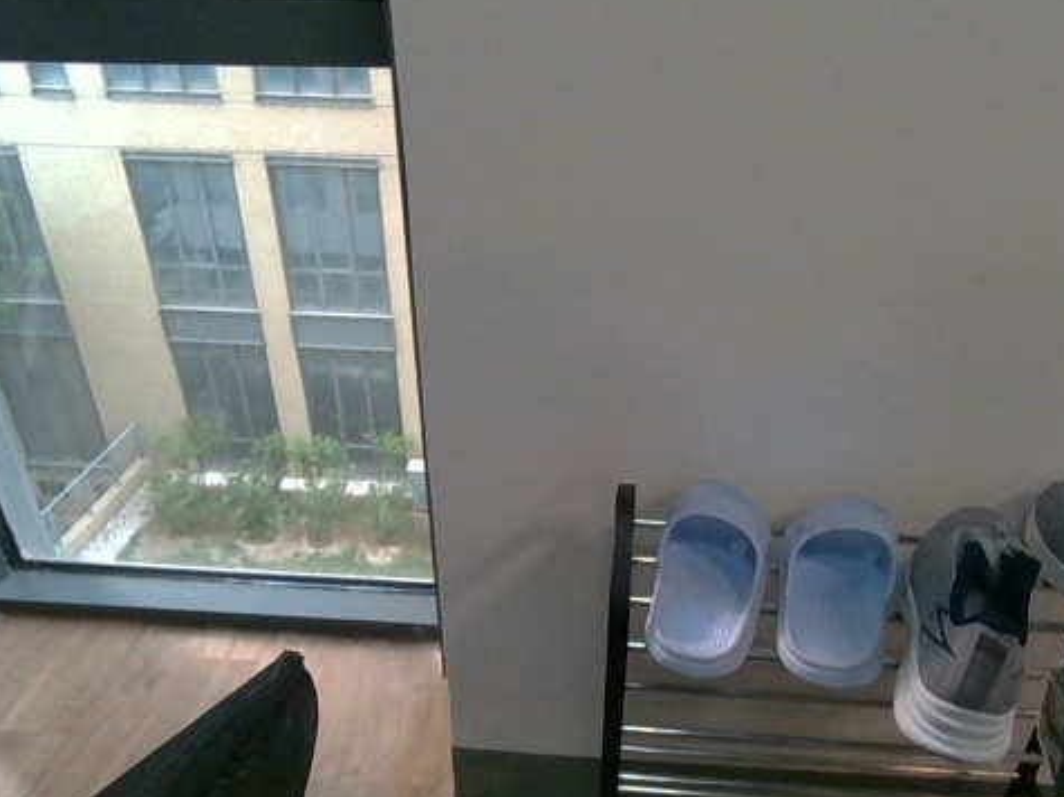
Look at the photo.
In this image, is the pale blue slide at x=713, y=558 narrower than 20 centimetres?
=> yes
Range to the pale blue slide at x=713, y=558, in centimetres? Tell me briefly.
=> The camera sees the pale blue slide at x=713, y=558 at a depth of 73.9 centimetres.
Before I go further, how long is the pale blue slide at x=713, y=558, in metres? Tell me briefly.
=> The actual length of the pale blue slide at x=713, y=558 is close to 0.156 metres.
